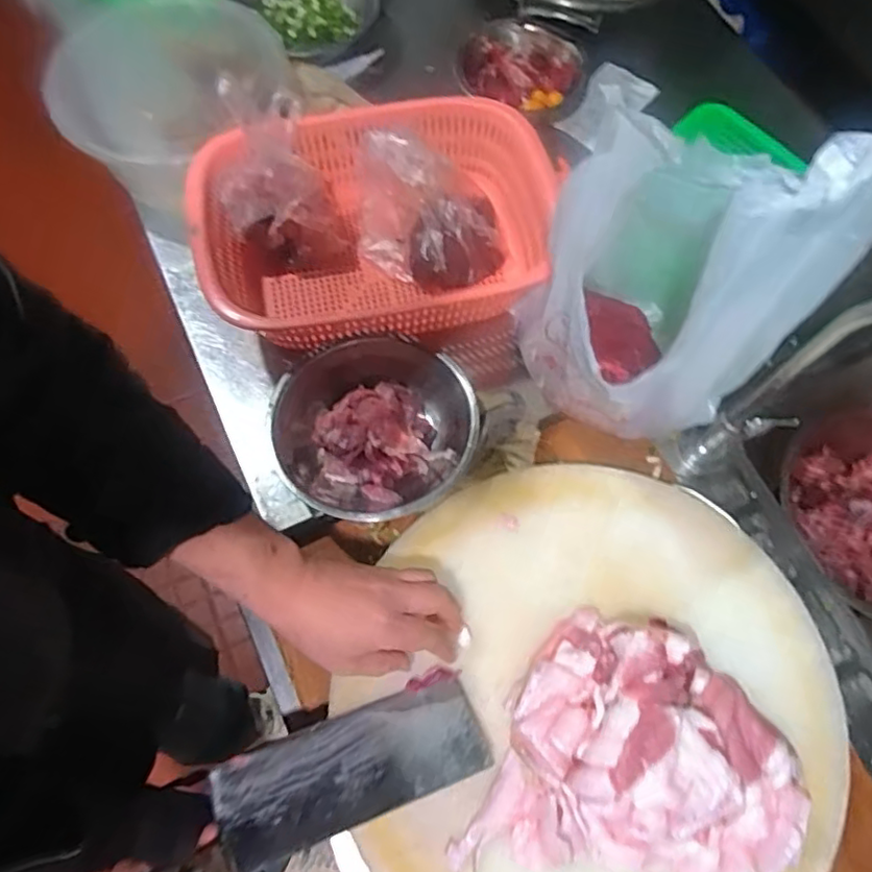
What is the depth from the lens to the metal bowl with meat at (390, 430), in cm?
60.4
